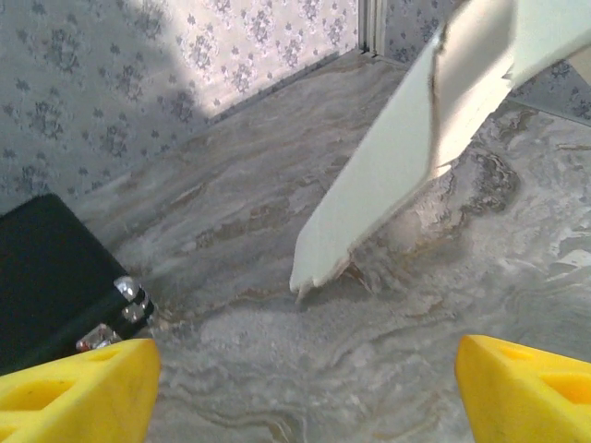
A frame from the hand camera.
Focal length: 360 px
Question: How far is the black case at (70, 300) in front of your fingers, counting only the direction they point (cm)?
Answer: 17.3

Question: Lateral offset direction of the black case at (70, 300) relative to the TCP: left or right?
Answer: left

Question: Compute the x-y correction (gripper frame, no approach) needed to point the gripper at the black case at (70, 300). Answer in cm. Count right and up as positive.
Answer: [-19.6, -11.8]

